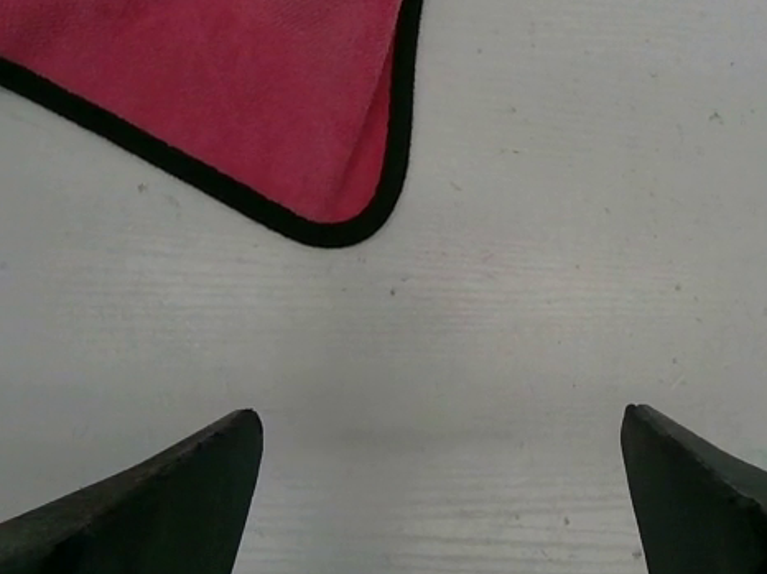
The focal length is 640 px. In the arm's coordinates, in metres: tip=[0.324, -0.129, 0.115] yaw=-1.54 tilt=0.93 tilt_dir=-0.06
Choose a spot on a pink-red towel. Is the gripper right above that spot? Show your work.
Pink-red towel: pixel (234, 46)
Spot straight below the gripper: (419, 395)
Gap right in the picture ≈ -0.073 m
Gap up in the picture ≈ 0.133 m
Picture right, in the arm's axes = (cos(yaw), sin(yaw)) = (cos(-1.54), sin(-1.54)) = (0.031, -1.000)
Picture up, in the arm's axes = (-sin(yaw), cos(yaw)) = (1.000, 0.031)
Move = gap right × picture right + gap up × picture up = -0.073 × (0.031, -1.000) + 0.133 × (1.000, 0.031) = (0.131, 0.077) m
Target = tip + move = (0.324, -0.129) + (0.131, 0.077) = (0.455, -0.052) m
Length of the move = √(0.131² + 0.077²) = 0.152 m
Lined up (within 0.02 m)? 0.152 ≥ 0.02, so no
